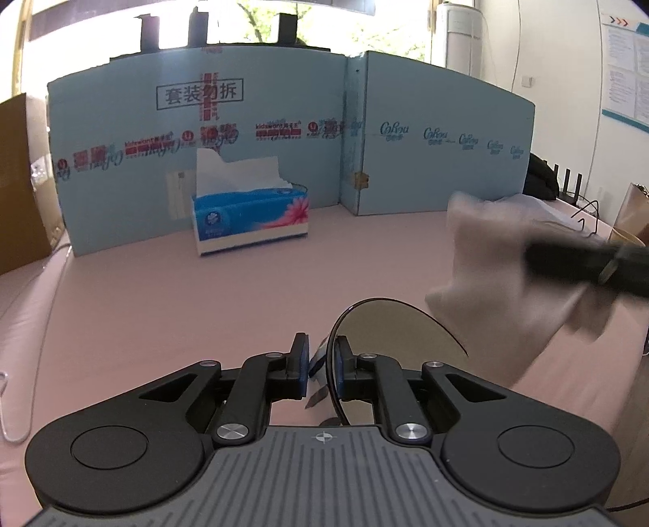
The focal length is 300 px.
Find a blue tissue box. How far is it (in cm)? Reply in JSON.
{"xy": [228, 220], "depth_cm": 36.2}
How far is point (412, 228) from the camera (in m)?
0.477
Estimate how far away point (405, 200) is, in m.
0.525
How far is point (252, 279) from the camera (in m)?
0.334
